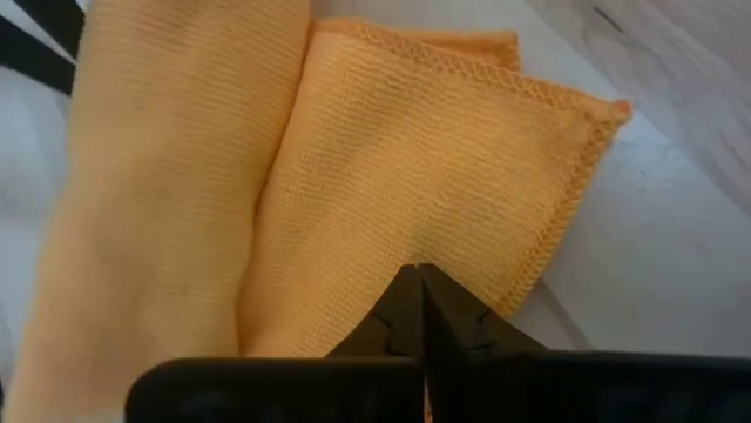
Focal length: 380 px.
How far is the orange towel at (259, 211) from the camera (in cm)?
11.0
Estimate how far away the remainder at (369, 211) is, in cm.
10.9
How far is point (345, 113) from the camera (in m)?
0.115
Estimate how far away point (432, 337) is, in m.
0.081
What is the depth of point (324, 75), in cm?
11.7
